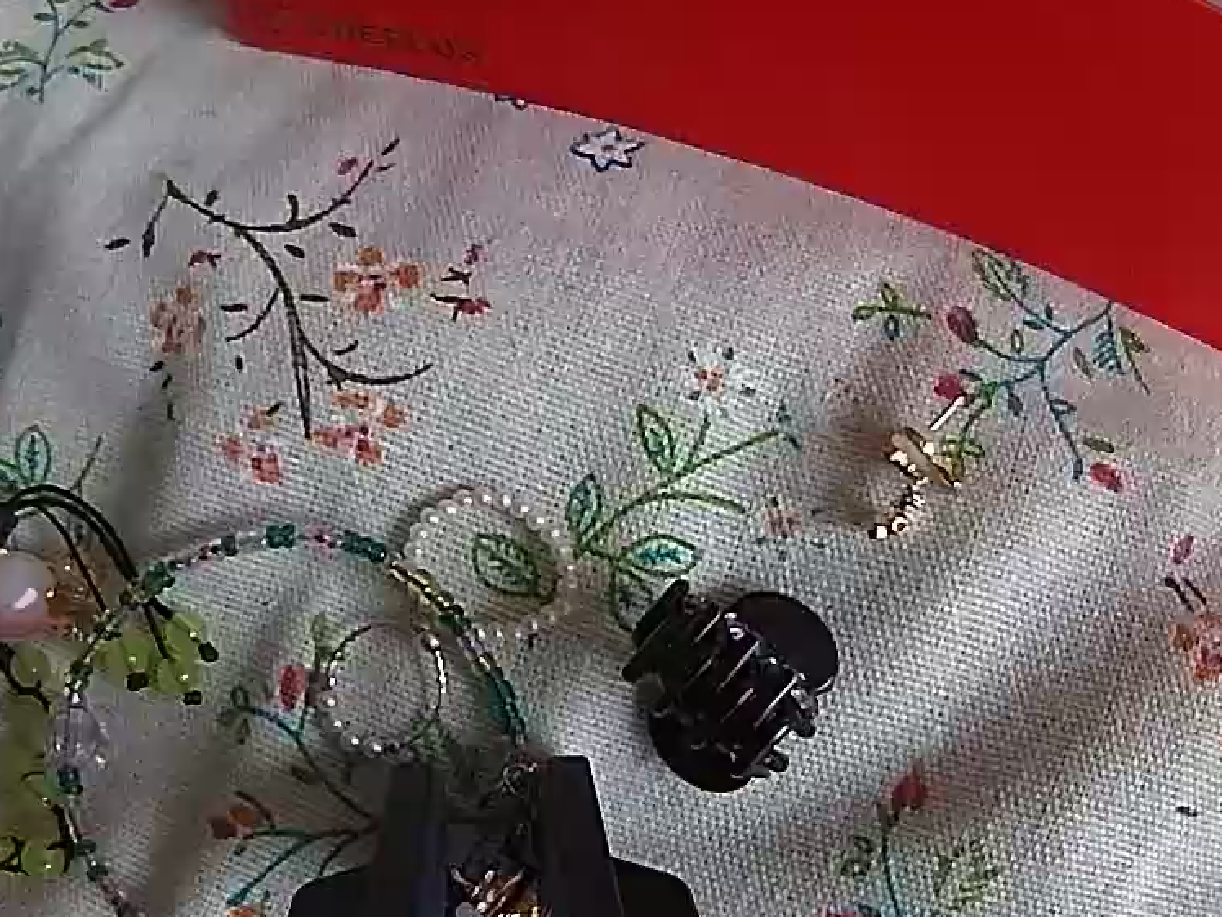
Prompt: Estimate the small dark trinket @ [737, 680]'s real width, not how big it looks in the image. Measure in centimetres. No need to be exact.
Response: Close to 2 cm.

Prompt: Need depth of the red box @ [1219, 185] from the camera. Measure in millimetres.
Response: Looks like 91 mm.

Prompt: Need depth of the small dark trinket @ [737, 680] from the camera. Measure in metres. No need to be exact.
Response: 0.11 m.

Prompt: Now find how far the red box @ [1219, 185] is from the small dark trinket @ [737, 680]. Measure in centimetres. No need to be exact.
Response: Just about 8 cm.

